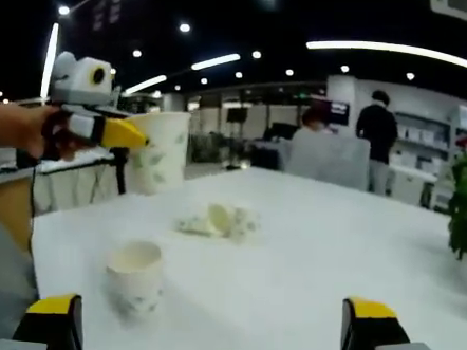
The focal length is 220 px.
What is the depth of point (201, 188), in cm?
88.0
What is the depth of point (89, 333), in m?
0.222
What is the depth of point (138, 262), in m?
0.263
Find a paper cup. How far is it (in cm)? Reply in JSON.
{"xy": [157, 165], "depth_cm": 21.6}
